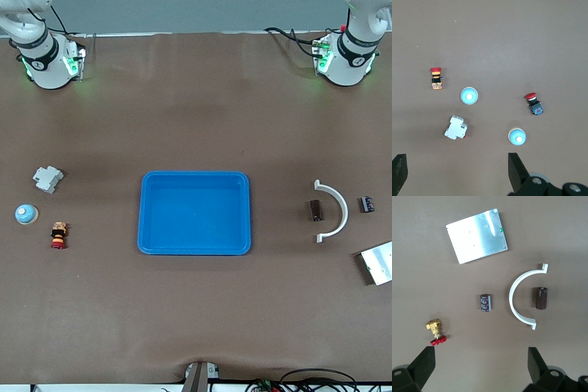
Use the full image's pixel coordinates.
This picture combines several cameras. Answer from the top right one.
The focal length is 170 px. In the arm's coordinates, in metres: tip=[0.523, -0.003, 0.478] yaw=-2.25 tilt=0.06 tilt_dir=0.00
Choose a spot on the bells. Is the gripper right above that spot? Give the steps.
Bells: pixel (469, 96)
Going straight down, the gripper lands at: (469, 102)
Gap right in the image ≈ 0.001 m
Gap up in the image ≈ 0.020 m
Image right, in the arm's axes = (cos(yaw), sin(yaw)) = (cos(-2.25), sin(-2.25)) = (-0.628, -0.778)
Image up, in the arm's axes = (-sin(yaw), cos(yaw)) = (0.778, -0.628)
Move = gap right * image right + gap up * image up = 0.001 * (-0.628, -0.778) + 0.020 * (0.778, -0.628) = (0.015, -0.013) m
Goal = tip + move = (0.523, -0.003) + (0.015, -0.013) = (0.538, -0.016) m
Length of the move = sqrt(0.015^2 + (-0.013)^2) = 0.01985 m
Lined up (within 0.02 m)? 0.01985 < 0.02, so yes
